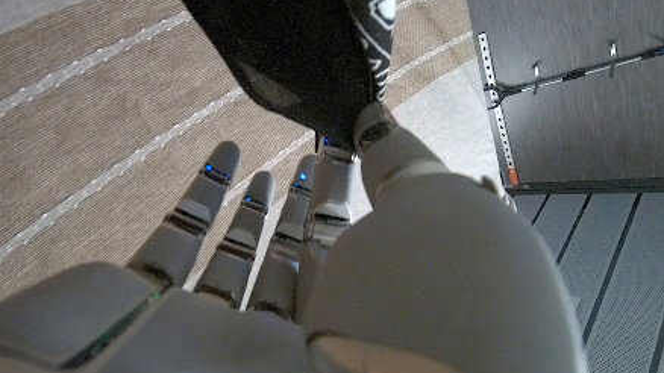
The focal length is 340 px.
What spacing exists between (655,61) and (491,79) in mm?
642

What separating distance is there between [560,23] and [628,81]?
1.226 feet

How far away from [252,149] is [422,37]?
48.9 centimetres

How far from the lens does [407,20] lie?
2.541 ft

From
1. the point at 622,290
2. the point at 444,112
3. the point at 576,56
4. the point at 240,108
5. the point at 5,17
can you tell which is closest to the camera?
the point at 5,17

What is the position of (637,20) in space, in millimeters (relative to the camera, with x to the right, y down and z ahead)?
(1225, -604, 1542)

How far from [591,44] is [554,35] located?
0.512 feet

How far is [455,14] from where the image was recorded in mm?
877

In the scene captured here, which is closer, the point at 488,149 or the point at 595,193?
the point at 488,149

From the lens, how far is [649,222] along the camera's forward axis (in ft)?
5.33

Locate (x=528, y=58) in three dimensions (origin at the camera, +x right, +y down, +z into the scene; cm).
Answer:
(97.3, -57.6, 184.9)

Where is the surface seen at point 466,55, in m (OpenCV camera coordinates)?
(0.328, -0.293, 0.907)

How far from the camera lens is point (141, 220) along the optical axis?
1.379 ft

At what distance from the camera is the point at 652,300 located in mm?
1317

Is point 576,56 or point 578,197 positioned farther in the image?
point 578,197

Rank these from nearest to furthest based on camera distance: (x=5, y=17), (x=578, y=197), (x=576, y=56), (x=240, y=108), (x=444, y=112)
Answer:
(x=5, y=17), (x=240, y=108), (x=444, y=112), (x=576, y=56), (x=578, y=197)

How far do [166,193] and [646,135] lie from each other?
2087 mm

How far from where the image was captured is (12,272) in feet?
1.10

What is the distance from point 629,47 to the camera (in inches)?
62.68

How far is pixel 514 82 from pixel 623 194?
757 mm

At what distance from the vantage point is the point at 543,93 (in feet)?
6.12

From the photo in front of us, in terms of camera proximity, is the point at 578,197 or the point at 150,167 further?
the point at 578,197

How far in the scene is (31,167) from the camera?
0.35m
